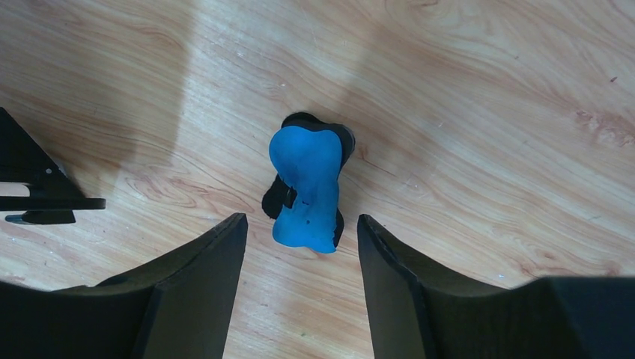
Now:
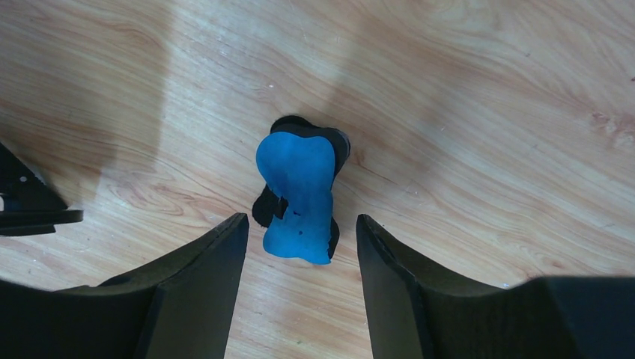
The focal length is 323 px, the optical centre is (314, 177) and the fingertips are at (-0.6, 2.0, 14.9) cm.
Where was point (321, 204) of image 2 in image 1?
[328, 194]
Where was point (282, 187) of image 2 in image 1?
[292, 178]
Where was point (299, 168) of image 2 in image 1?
[309, 160]
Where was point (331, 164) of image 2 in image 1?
[338, 157]
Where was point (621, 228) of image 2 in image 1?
[607, 220]
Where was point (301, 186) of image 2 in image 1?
[309, 177]
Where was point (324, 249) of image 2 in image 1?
[330, 237]
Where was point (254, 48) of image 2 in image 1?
[268, 51]
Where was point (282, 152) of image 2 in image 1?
[293, 145]
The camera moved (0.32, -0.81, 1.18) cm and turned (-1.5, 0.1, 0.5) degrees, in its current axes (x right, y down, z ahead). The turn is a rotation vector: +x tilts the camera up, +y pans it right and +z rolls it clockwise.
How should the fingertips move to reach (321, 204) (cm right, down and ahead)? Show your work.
In image 1: (328, 194)
Lens distortion: small
With the camera's turn undone = (328, 194) rotated by (1.5, -0.1, -0.5) degrees = (328, 185)
Parallax in y = 185 - 204 = -19 px
Pixels from centre = 185 - 177 = 8 px
Depth = (focal length * move down - pixels from centre * move ahead) / parallax = (323 * (-0.81) - 8 * 1.18) / (-19) = (-261.63 - 9.44) / (-19) = -271.07 / (-19) = 14.3 cm
Right of the camera = (x - centre x) * depth / focal length = (321 - 314) * 14.3 / 323 = 0.3 cm
Down from the camera = (y - centre y) * depth / focal length = (204 - 177) * 14.3 / 323 = 1.2 cm
From the fingertips = (right, down, depth) - fingertips = (0.3, 1.2, 14.3) - (-0.6, 2.0, 14.9) = (0.9, -0.8, -0.6) cm
Is that point where the fingertips would close? yes
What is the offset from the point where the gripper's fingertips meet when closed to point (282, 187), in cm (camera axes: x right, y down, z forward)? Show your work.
In image 1: (292, 178)
Lens distortion: small
With the camera's turn undone = (292, 178) rotated by (1.5, -0.1, -0.5) degrees = (291, 170)
Parallax in y = 170 - 187 = -17 px
Pixels from centre = 170 - 177 = -7 px
Depth = (focal length * move down - pixels from centre * move ahead) / parallax = (323 * (-0.81) - (-7) * 1.18) / (-17) = (-261.63 - (-8.26)) / (-17) = -253.37 / (-17) = 14.9 cm
Right of the camera = (x - centre x) * depth / focal length = (282 - 314) * 14.9 / 323 = -1.5 cm
Down from the camera = (y - centre y) * depth / focal length = (187 - 177) * 14.9 / 323 = 0.5 cm
From the fingertips = (right, down, depth) - fingertips = (-1.5, 0.5, 14.9) - (-0.6, 2.0, 14.9) = (-0.9, -1.5, 0.0) cm
Is that point where the fingertips would close? maybe
